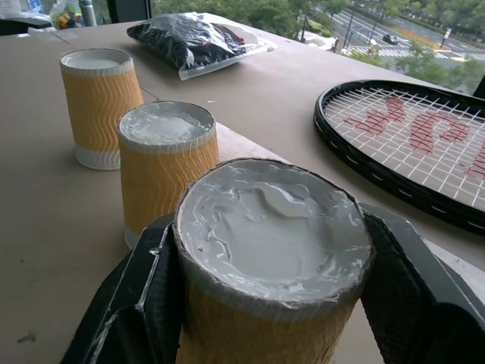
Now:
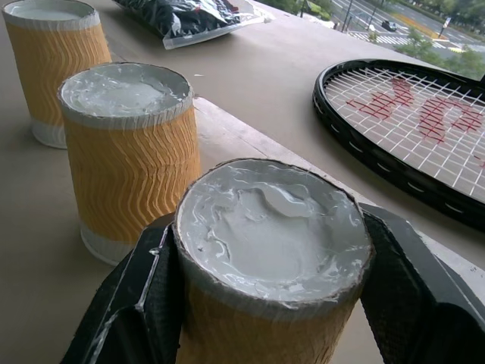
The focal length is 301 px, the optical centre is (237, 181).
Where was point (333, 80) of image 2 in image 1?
[331, 100]
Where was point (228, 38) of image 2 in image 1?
[236, 66]
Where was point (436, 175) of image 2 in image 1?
[424, 182]
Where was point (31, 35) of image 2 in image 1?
[82, 80]
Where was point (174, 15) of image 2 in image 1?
[188, 49]
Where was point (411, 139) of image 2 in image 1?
[402, 151]
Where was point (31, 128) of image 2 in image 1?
[74, 153]
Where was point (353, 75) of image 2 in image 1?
[350, 95]
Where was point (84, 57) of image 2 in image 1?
[122, 95]
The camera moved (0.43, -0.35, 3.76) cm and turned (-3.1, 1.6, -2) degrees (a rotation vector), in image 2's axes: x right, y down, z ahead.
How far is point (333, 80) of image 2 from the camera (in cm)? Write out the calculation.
Match in image 1: (331, 100)
Lens distortion: small
Corrected for the turn = (331, 100) rotated by (3.1, -1.6, 2) degrees = (326, 86)
Parallax in x = 326 − 333 = -7 px, too small to triangulate
Estimated depth ≈ 33.7 cm
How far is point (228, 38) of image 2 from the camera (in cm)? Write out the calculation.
Match in image 1: (236, 66)
Lens distortion: small
Corrected for the turn = (236, 66) rotated by (3.1, -1.6, 2) degrees = (232, 47)
Parallax in y = 47 − 38 = 9 px, too small to triangulate
Estimated depth ≈ 42.9 cm
